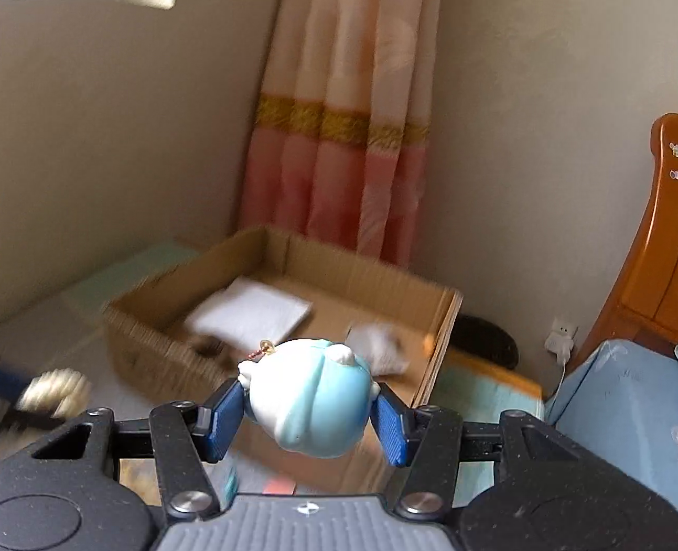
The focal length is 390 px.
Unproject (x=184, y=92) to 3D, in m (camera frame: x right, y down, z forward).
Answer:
(-0.234, -0.289, 0.524)

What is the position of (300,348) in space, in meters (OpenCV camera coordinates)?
(-0.012, 0.023, 0.123)

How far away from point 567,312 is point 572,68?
2.299 ft

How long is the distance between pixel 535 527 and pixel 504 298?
115.3 centimetres

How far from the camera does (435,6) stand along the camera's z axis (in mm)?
667

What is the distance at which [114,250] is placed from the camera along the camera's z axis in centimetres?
49.6

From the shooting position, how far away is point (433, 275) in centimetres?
115.2

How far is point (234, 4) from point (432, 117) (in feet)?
2.032

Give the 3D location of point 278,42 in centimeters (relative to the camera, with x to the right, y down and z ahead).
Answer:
(-10.8, -45.3, 65.0)

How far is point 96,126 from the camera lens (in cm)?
39.4

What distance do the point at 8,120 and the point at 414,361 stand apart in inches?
19.96

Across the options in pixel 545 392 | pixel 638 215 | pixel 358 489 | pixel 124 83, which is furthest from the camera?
pixel 545 392

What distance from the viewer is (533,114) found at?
2.881 feet

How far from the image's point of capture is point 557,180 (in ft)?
3.017

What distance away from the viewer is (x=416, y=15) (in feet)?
2.027

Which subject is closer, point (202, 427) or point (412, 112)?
point (202, 427)

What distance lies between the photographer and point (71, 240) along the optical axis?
41.4cm

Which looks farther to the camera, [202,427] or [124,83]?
[124,83]

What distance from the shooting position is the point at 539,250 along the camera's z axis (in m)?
1.008

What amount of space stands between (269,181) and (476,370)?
0.528 meters

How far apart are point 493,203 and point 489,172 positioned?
0.285 ft

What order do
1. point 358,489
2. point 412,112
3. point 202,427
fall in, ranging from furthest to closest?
point 412,112 > point 358,489 > point 202,427

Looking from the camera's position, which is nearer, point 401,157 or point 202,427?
point 202,427
